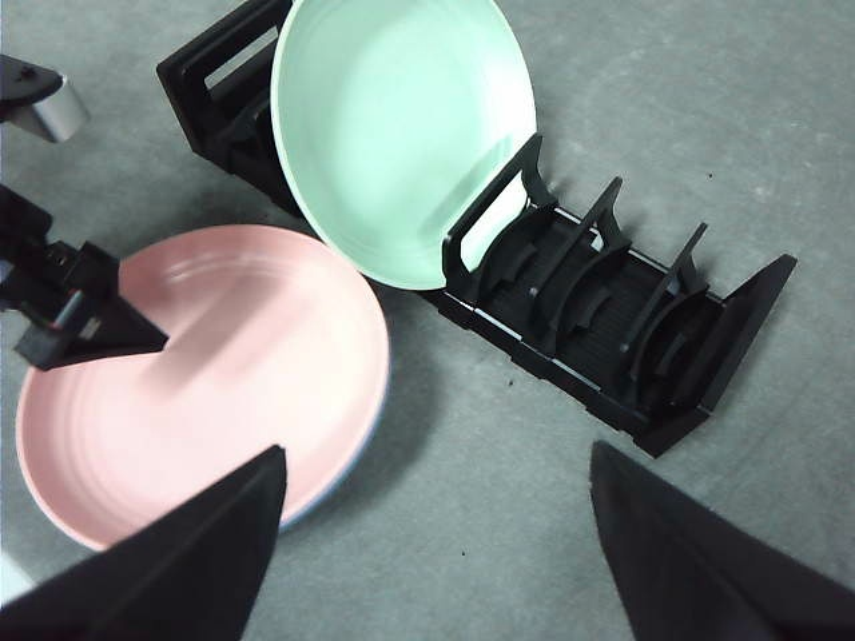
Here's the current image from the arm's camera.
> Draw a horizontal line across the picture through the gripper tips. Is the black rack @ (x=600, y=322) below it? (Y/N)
N.
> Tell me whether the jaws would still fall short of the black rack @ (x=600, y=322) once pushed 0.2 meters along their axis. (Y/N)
Y
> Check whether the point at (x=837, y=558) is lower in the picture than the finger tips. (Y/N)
Y.
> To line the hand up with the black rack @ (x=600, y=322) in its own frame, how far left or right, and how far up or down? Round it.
Go 0.11 meters to the right and 0.08 meters down.
